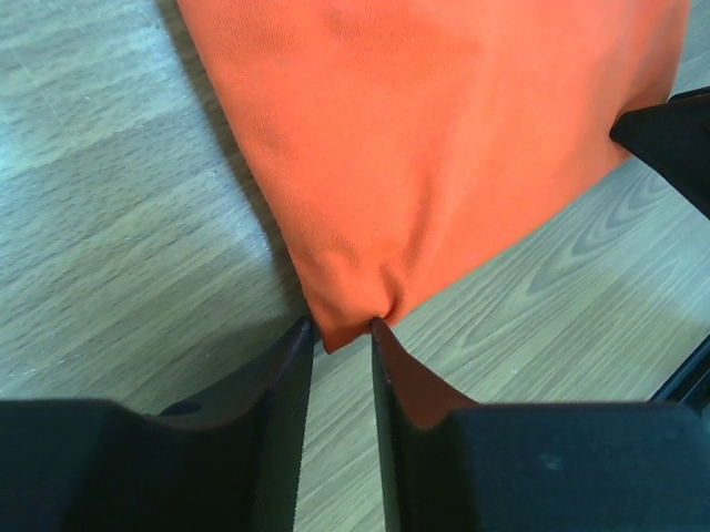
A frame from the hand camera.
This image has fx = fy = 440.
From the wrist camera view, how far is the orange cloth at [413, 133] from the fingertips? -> About 6.8 cm.
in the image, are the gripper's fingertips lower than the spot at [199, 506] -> No.
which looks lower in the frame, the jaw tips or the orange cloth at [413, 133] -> The jaw tips.
